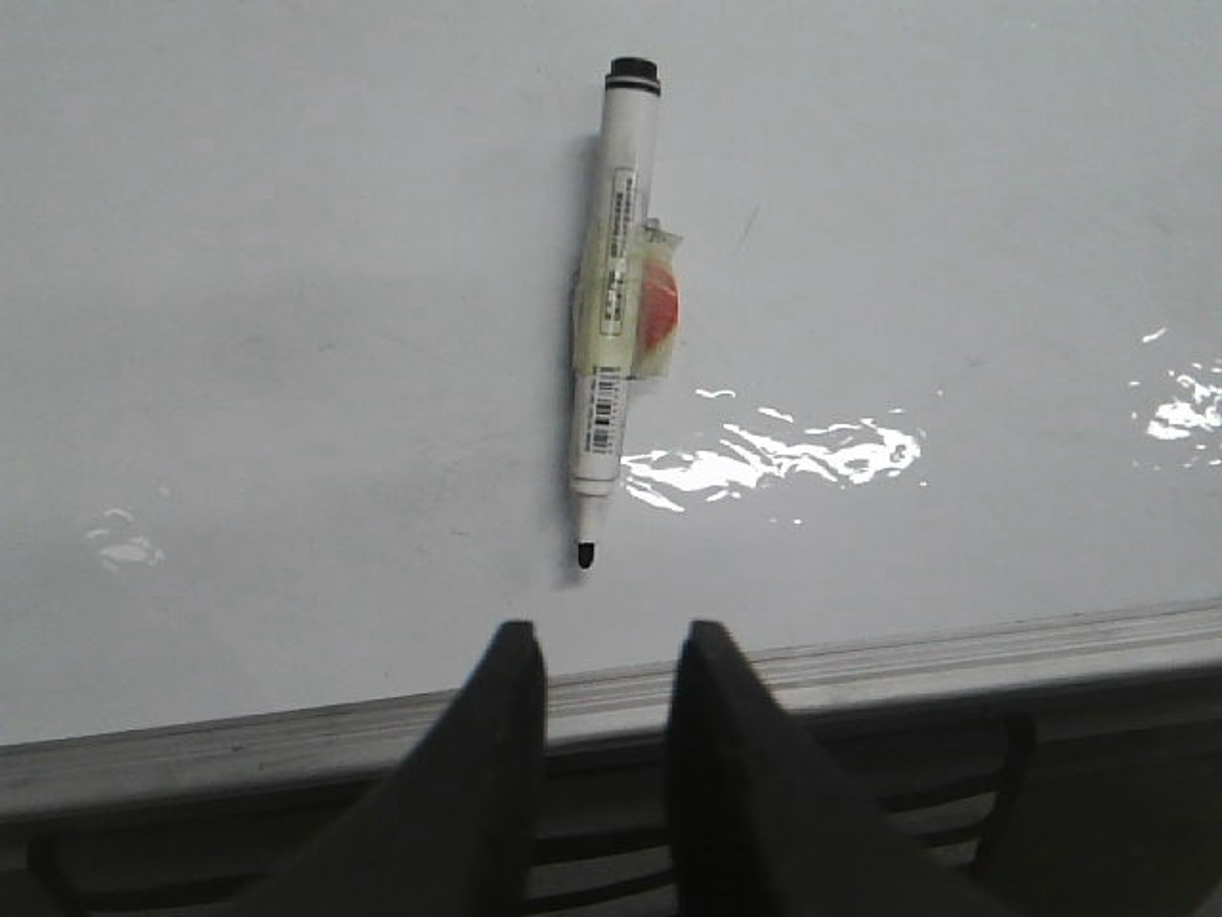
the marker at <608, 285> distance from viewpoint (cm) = 25
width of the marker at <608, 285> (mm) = 17
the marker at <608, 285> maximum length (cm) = 14
